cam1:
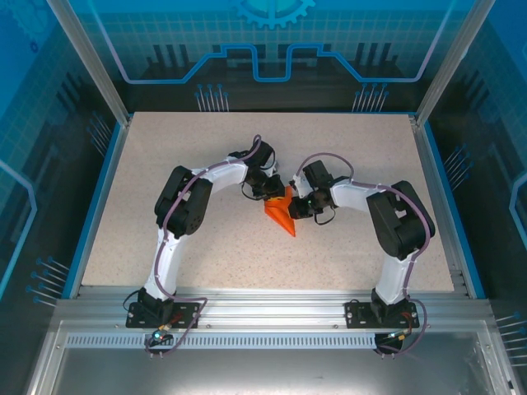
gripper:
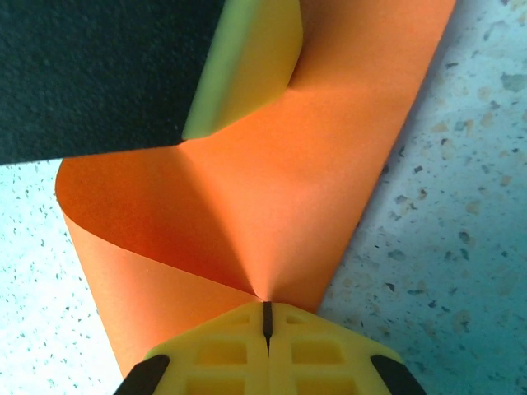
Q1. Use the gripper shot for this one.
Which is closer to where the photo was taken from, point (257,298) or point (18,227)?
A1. point (257,298)

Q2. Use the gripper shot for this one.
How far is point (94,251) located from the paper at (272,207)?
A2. 6.6 cm

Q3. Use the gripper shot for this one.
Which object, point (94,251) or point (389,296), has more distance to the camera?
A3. point (94,251)

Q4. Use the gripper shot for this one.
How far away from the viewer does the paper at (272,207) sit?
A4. 8.9 cm

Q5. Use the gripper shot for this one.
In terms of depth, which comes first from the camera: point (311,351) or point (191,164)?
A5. point (311,351)

